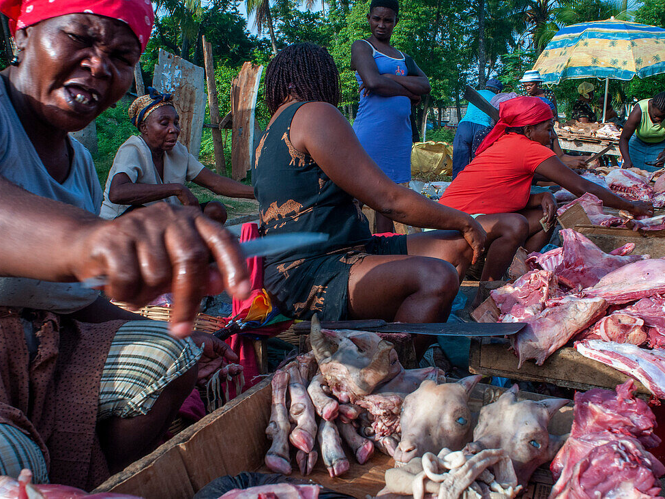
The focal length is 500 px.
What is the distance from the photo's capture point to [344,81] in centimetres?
2515

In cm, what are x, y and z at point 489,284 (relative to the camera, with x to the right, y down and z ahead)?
(102, 23, 324)

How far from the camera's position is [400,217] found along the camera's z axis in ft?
8.51

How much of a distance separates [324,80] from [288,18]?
99.5ft

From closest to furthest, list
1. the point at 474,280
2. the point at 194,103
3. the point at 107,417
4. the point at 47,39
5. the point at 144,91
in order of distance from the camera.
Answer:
1. the point at 47,39
2. the point at 107,417
3. the point at 474,280
4. the point at 194,103
5. the point at 144,91

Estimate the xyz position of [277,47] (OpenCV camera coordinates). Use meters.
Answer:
(-2.98, -10.94, 27.06)

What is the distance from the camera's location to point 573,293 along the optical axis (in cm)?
267

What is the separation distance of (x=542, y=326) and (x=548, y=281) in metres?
0.57

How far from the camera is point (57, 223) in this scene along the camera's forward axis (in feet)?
2.84

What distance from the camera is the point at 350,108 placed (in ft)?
94.7

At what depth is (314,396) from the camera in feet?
6.18

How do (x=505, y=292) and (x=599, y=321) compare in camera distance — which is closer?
(x=599, y=321)

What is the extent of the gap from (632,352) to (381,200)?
4.27 ft

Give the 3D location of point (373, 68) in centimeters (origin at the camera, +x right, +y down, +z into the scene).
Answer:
(39, -172, 473)

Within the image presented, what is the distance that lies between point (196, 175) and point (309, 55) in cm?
198

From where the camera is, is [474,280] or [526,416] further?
[474,280]

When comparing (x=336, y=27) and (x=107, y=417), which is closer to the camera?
(x=107, y=417)

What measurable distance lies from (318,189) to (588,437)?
5.39 feet

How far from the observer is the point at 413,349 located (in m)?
2.40

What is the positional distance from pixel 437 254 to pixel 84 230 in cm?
234

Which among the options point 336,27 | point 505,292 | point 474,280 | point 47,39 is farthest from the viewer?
point 336,27

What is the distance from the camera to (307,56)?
2773 mm

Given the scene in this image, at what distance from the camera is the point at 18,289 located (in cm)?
159
